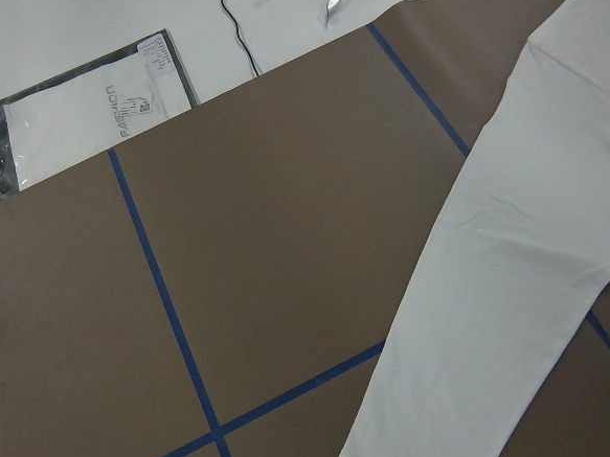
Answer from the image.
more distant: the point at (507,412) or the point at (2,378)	The point at (2,378).
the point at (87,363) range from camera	55.1cm.
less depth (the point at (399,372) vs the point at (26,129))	The point at (399,372).
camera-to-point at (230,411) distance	51.3cm.
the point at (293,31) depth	83.8cm.
